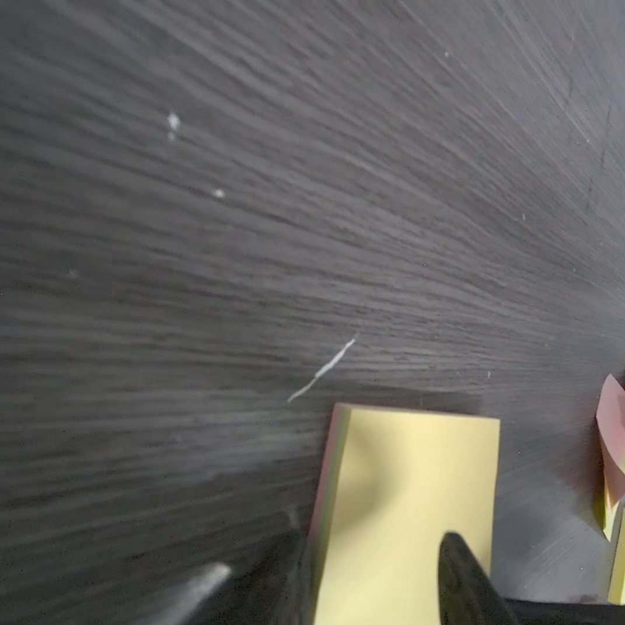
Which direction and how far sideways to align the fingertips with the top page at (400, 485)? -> right by 9 mm
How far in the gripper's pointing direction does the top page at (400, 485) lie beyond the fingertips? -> 15 mm
